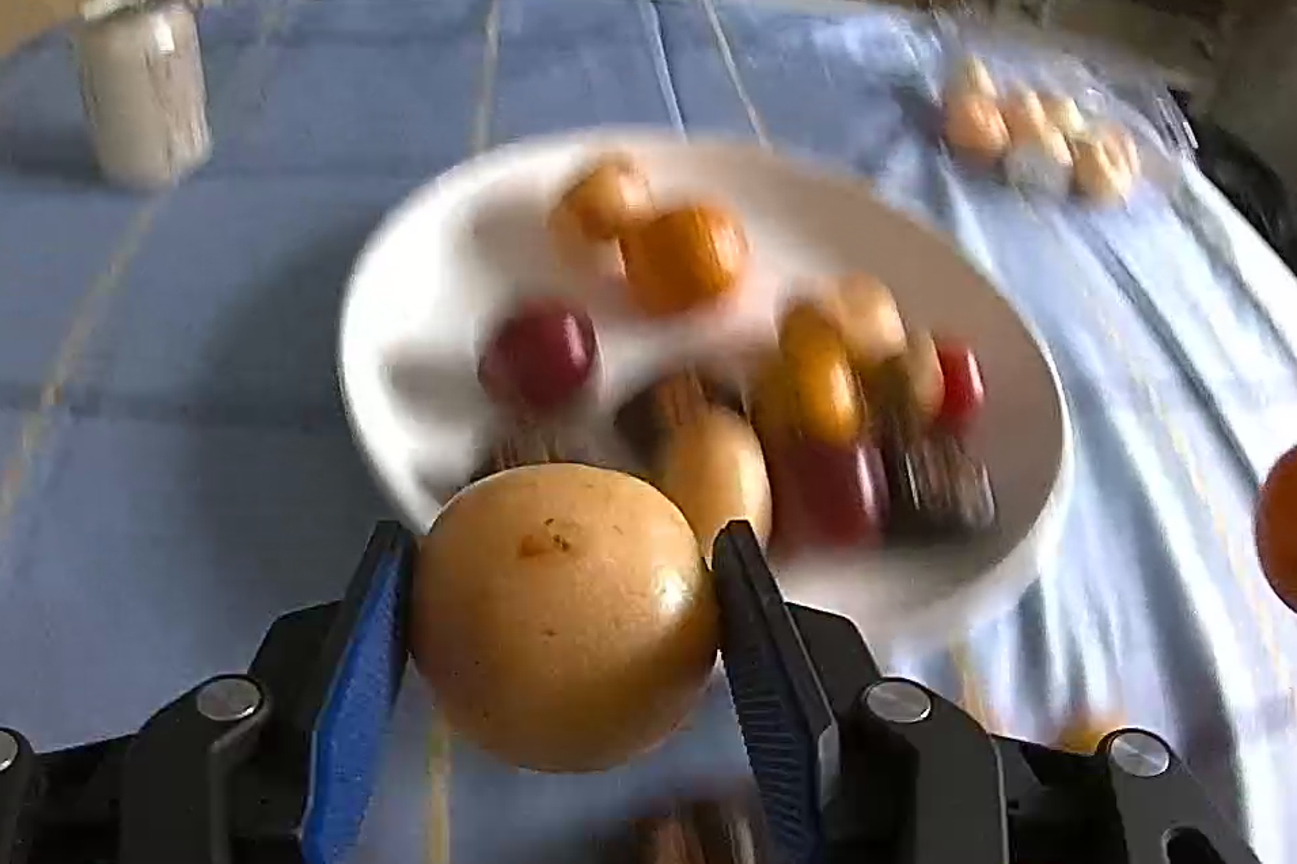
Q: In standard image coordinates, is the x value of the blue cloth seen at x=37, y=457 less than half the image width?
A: Yes
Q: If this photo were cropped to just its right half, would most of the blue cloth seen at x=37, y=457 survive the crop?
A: No
